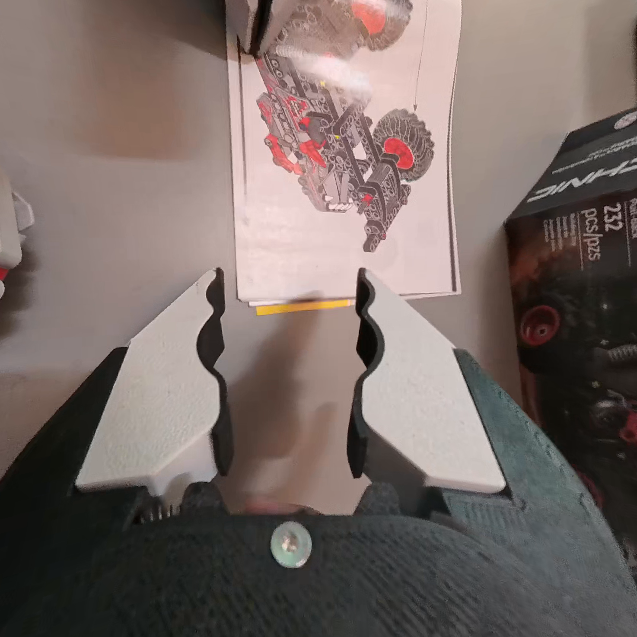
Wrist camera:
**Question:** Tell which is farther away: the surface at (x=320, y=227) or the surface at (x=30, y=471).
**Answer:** the surface at (x=320, y=227)

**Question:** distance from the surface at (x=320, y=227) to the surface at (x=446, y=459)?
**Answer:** 5.3 inches

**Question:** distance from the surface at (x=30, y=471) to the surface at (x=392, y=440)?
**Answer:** 2.6 inches

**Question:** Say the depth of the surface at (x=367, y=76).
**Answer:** 7.1 inches

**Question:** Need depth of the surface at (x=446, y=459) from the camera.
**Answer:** 2.7 inches

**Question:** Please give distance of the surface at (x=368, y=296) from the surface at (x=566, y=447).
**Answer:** 6.9 inches

